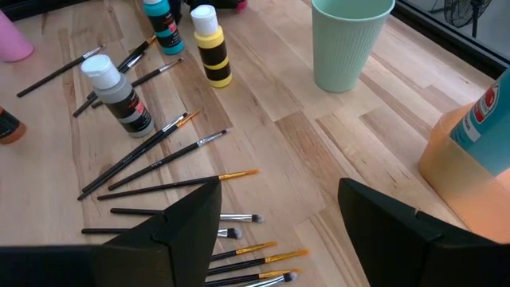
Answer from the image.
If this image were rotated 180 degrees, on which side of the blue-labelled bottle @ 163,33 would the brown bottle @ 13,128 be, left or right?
Right.
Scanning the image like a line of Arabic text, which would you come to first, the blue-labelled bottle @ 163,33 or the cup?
The cup.
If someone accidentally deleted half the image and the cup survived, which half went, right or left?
Left.
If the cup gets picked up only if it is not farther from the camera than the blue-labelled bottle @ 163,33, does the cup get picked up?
Yes.
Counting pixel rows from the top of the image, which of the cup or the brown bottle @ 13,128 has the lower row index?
The cup.
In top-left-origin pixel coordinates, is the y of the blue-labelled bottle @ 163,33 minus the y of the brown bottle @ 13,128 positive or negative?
Negative.
